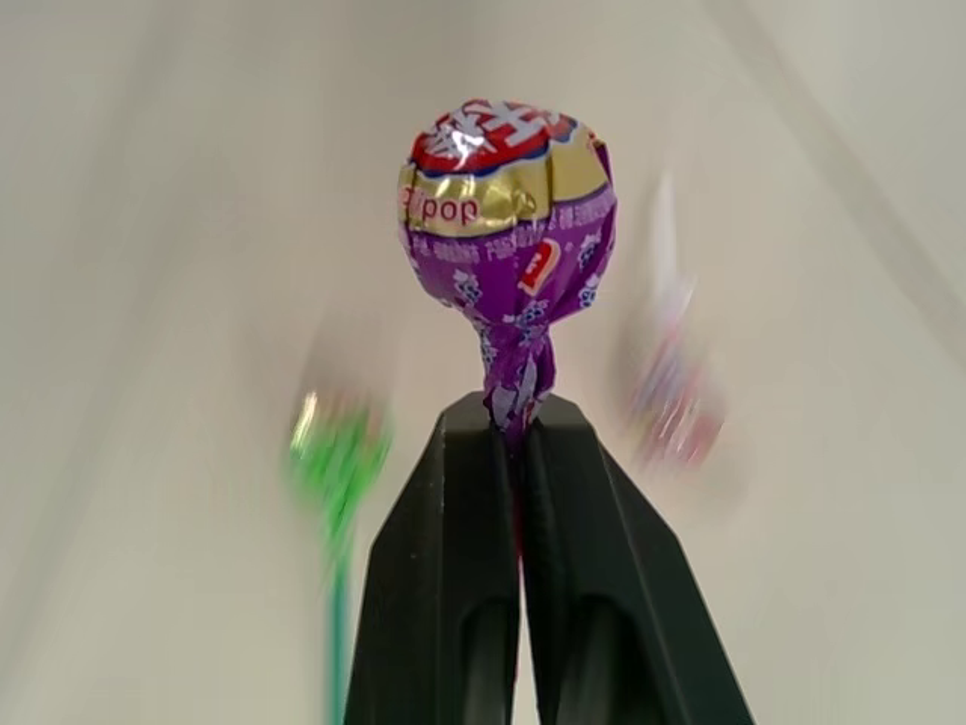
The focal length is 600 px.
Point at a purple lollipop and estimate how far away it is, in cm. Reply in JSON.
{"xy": [507, 213], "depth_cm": 7.1}
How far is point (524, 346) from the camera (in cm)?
7.8
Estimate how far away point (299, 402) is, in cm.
17.0
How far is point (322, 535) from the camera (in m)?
0.16
